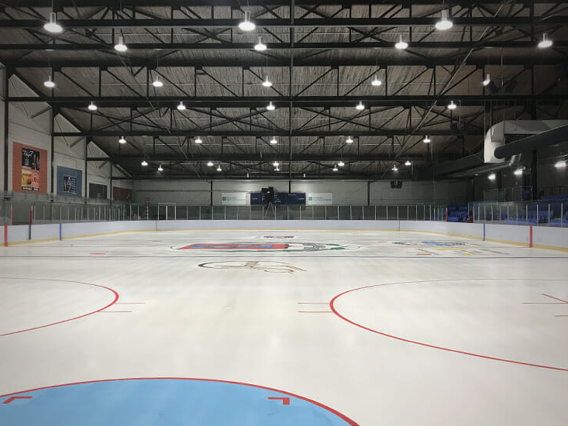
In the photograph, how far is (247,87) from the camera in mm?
23983

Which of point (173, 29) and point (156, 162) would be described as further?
point (156, 162)

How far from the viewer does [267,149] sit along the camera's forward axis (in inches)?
1468

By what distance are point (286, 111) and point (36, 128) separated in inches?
713

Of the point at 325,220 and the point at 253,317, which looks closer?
the point at 253,317

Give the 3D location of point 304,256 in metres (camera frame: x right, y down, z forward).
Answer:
(0.70, 1.53, 13.37)

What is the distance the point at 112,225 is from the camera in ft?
93.1

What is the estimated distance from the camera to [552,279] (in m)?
8.64

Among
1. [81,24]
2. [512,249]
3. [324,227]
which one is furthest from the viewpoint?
[324,227]

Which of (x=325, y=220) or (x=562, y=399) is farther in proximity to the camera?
(x=325, y=220)

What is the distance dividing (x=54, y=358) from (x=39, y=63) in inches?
973

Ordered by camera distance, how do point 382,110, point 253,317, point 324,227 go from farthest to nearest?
point 324,227, point 382,110, point 253,317

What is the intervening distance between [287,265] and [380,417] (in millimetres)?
8337

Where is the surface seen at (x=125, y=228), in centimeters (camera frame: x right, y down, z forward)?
(-1282, 128, 3039)

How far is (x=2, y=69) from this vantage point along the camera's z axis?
74.7 feet

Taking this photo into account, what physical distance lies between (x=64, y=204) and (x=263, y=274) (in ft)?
77.2

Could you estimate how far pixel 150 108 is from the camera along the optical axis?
1125 inches

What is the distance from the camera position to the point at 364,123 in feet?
99.8

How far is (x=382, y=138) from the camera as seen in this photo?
116 ft

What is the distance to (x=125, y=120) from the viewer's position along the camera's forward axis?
2905cm

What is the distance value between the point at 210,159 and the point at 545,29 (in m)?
24.6

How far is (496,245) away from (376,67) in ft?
37.9

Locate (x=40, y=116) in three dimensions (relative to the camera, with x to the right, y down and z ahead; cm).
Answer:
(-1762, -698, 2707)
